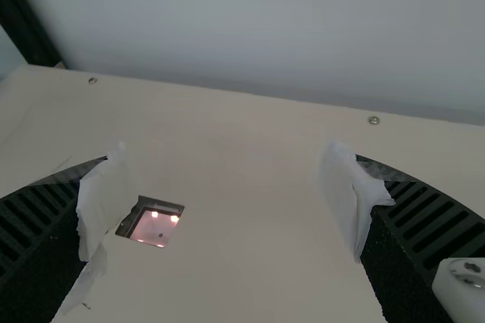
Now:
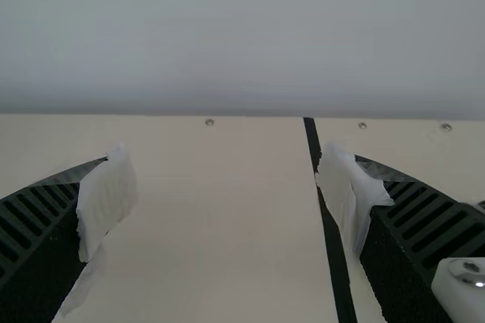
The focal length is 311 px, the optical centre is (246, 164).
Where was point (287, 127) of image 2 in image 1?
out of view
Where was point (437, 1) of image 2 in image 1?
out of view
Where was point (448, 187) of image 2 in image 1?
out of view
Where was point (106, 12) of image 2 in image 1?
out of view
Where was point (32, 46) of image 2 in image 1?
[170, 5]
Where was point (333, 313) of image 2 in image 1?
out of view
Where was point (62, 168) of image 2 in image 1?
[196, 161]
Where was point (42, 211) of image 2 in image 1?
on the gripper
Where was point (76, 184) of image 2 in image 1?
on the gripper
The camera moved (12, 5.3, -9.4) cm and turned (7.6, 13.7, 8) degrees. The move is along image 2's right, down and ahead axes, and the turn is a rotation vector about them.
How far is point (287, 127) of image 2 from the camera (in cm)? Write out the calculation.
In image 1: out of view, so can't triangulate
Estimated depth: about 51.2 cm
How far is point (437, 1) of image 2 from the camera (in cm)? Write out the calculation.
In image 1: out of view, so can't triangulate
Estimated depth: about 43.9 cm
